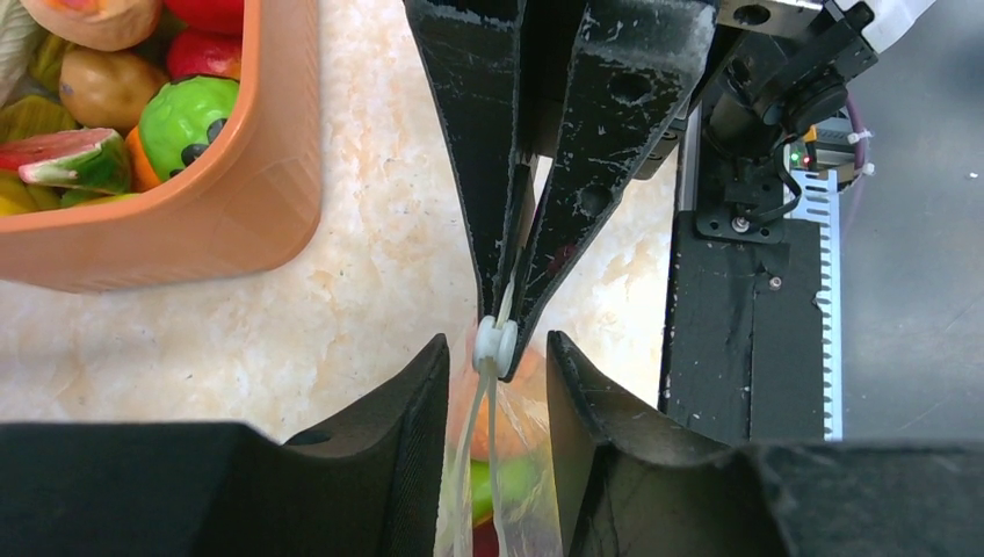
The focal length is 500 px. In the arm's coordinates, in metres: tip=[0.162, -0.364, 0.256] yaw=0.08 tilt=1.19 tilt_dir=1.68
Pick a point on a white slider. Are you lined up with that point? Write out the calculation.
White slider: at (496, 345)
Going straight down, the gripper lands at: (500, 343)
Gap right in the image: about -0.002 m
Gap up in the image: about -0.001 m
Image right, in the arm's axes = (cos(yaw), sin(yaw)) = (cos(0.08), sin(0.08)) = (0.997, 0.080)
Image up, in the arm's axes = (-sin(yaw), cos(yaw)) = (-0.080, 0.997)
Move = gap right * image right + gap up * image up = -0.002 * (0.997, 0.080) + (-0.001) * (-0.080, 0.997) = (-0.002, -0.001) m
Target = tip + move = (0.162, -0.364) + (-0.002, -0.001) = (0.160, -0.365) m
Distance to move = sqrt((-0.002)^2 + (-0.001)^2) = 0.002 m
Lined up (within 0.02 m)? 0.002 < 0.02, so yes
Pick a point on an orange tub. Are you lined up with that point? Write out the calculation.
Orange tub: at (232, 221)
Going straight down, the gripper lands at: (500, 343)
Gap right in the image: about -0.172 m
Gap up in the image: about 0.100 m
Image right, in the arm's axes = (cos(yaw), sin(yaw)) = (cos(0.08), sin(0.08)) = (0.997, 0.080)
Image up, in the arm's axes = (-sin(yaw), cos(yaw)) = (-0.080, 0.997)
Move = gap right * image right + gap up * image up = -0.172 * (0.997, 0.080) + 0.100 * (-0.080, 0.997) = (-0.179, 0.086) m
Target = tip + move = (0.162, -0.364) + (-0.179, 0.086) = (-0.017, -0.278) m
Distance to move = sqrt((-0.179)^2 + 0.086^2) = 0.199 m
Lined up (within 0.02 m)? 0.199 >= 0.02, so no
